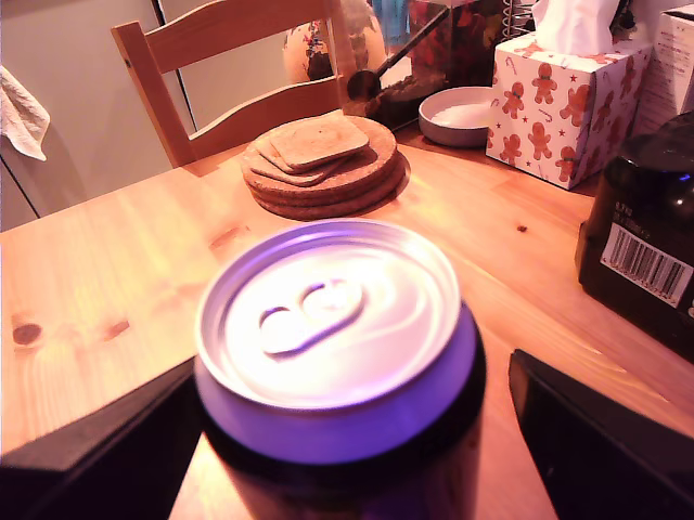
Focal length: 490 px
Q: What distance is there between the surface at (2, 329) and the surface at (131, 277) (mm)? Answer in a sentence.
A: The distance of the surface at (2, 329) from the surface at (131, 277) is about 114 millimeters.
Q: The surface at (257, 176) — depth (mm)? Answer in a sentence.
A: The camera's distance to the surface at (257, 176) comes out to 542 millimeters.
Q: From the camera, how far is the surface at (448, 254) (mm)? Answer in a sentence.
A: The camera's distance to the surface at (448, 254) comes out to 451 millimeters.
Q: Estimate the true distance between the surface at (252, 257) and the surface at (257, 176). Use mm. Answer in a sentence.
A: The 3D distance between the surface at (252, 257) and the surface at (257, 176) comes to 444 millimeters.
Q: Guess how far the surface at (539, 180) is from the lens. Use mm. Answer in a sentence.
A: Measured from the camera, the surface at (539, 180) is 527 millimeters away.
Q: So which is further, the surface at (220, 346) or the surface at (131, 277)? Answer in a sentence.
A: Of the surface at (220, 346) and the surface at (131, 277), the one sitting further away is the surface at (131, 277).
